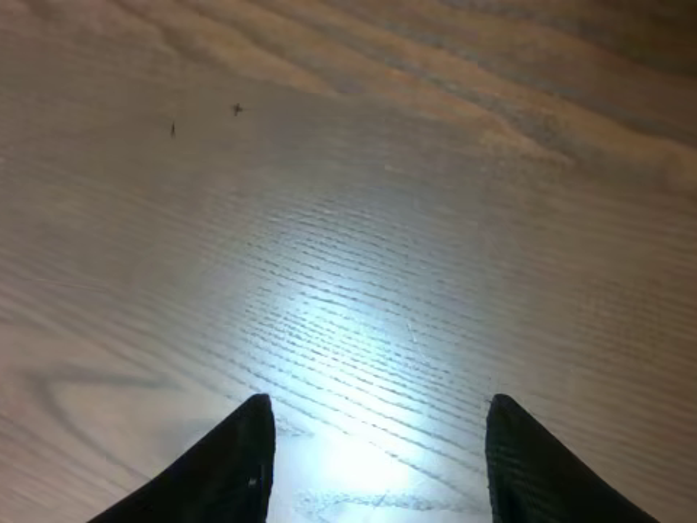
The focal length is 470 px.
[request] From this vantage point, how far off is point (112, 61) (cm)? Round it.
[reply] Approx. 25 centimetres.
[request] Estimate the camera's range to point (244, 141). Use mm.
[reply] Approx. 242 millimetres.
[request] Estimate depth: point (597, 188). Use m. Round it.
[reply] Approx. 0.20 metres.
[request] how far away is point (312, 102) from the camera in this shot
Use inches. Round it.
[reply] Approx. 9 inches.
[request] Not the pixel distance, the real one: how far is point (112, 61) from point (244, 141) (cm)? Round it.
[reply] Approx. 8 centimetres.
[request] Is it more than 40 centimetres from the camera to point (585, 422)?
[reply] No.
